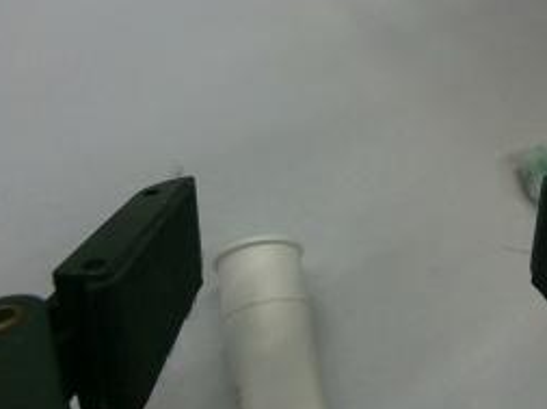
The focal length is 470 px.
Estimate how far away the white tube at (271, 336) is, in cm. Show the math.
Actual size ≈ 2.3 cm
Edge pixels: (225, 344), (313, 330)
Size in pixels = √((313 − 225)² + (344 − 330)²) = 89 px
Depth = focal length × actual size ÷ size in pixels = 470 × 2.3 ÷ 89 = 12.1 cm
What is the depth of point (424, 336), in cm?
14.5
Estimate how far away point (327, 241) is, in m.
0.159
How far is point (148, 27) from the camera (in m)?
0.207
